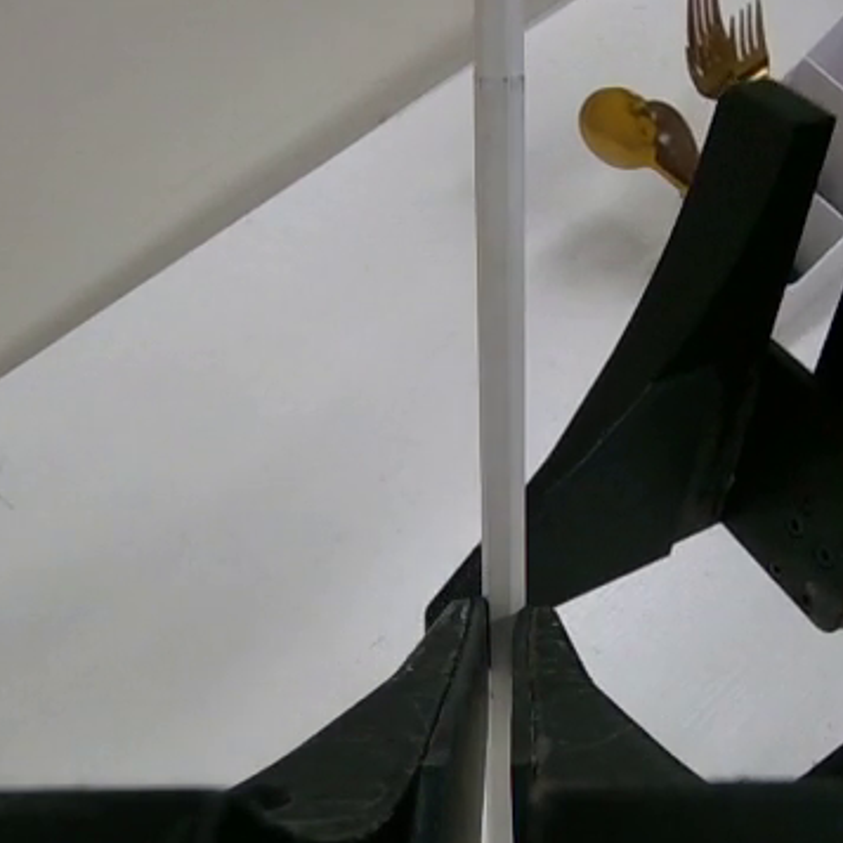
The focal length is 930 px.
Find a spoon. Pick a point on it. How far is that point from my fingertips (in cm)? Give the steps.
Where the fingertips would meet: pixel (499, 624), depth ≈ 14.9 cm
Spoon: pixel (631, 133), depth ≈ 51.4 cm
Forward = object depth - fingertip depth = 51.4 - 14.9 = 36.5 cm
Right of the fingertips ≈ 5.9 cm
Down from the fingertips ≈ -23.4 cm
Total distance = √(forward² + right² + down²) = √(36.5² + 5.9² + (-23.4)²) = 43.8 cm
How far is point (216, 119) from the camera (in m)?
0.533
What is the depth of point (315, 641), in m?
0.514
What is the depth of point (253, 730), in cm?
49.6
